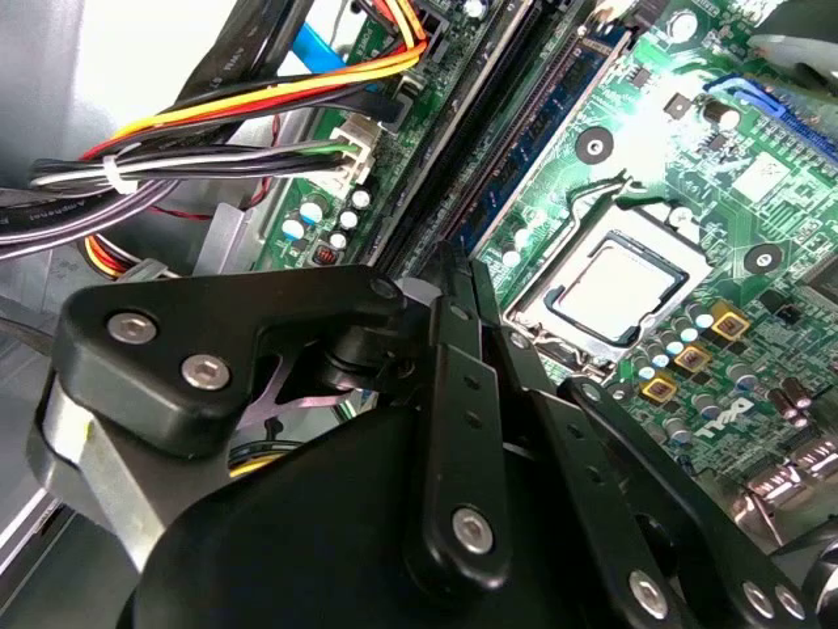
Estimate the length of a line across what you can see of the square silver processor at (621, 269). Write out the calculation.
Physical size ≈ 6.0 cm
Opposite edges: (574, 345), (663, 203)
Size in the image = √((663 - 574)² + (345 - 203)²) = 168 px
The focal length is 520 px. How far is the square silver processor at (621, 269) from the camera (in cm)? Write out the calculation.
Distance = focal length × physical size / size in the image = 520 × 6.0 / 168 = 18.6 cm
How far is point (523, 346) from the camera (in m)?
0.13
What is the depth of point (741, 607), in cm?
7.8
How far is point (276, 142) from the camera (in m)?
0.17
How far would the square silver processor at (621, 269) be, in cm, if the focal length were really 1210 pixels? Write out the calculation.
Distance = focal length × physical size / size in the image = 1210 × 6.0 / 168 = 43.2 cm
